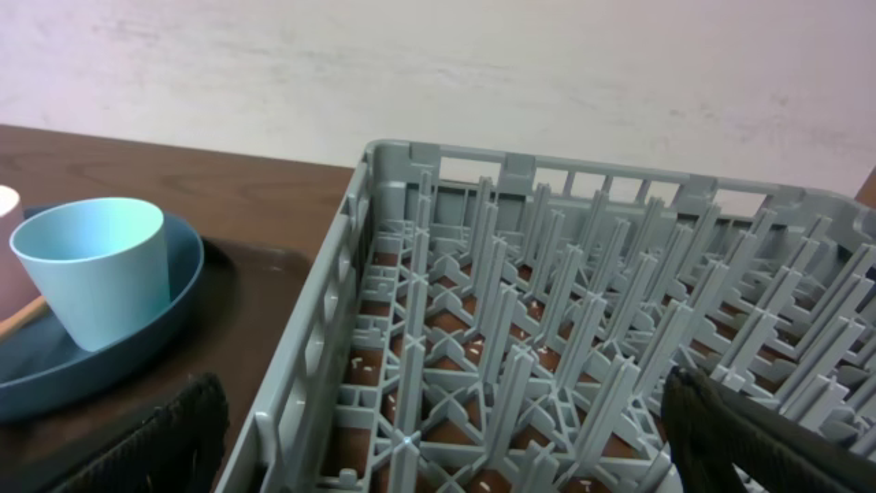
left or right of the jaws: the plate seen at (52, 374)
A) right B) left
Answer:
B
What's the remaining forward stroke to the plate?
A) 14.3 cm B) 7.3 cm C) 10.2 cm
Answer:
C
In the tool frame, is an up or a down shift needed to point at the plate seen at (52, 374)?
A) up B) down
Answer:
B
